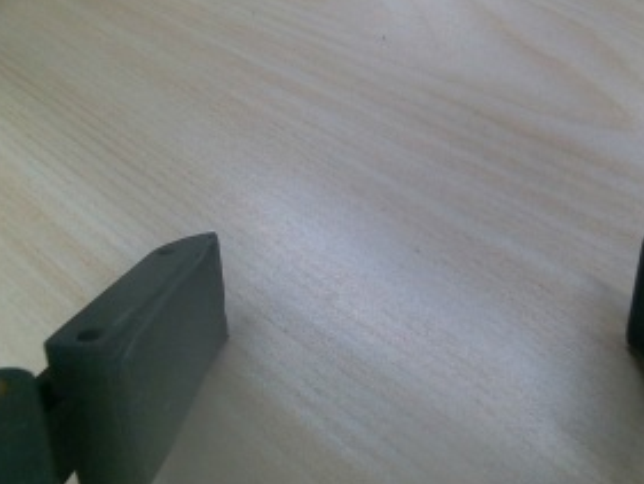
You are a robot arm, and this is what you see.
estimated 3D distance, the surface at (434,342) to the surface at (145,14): 0.129 m
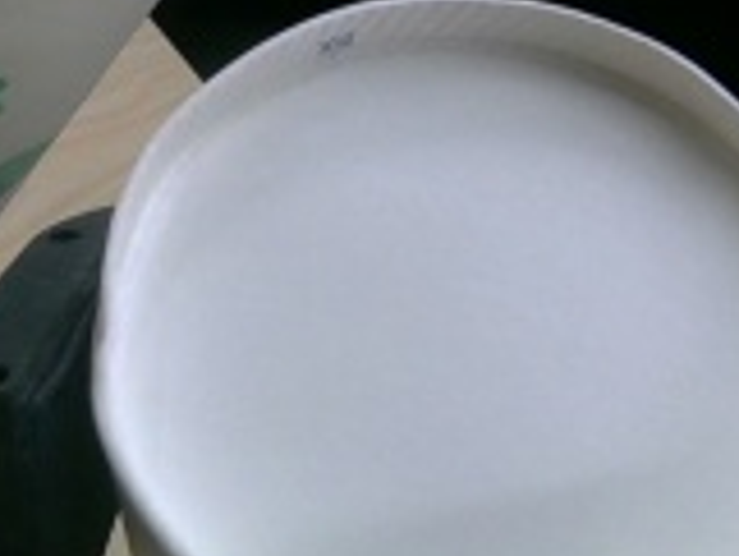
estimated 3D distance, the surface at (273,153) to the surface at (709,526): 0.049 m
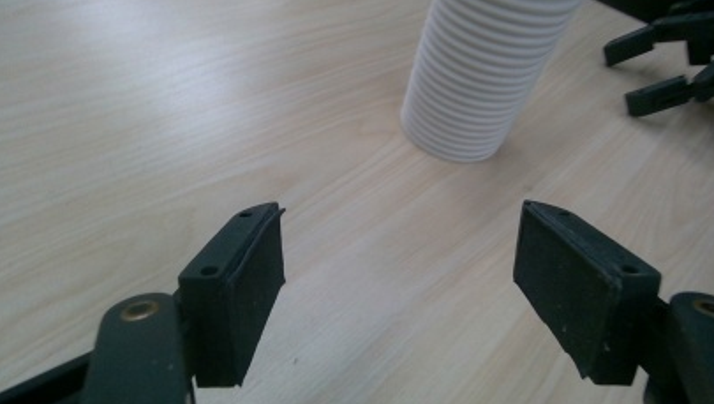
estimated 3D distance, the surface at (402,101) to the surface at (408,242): 0.125 m
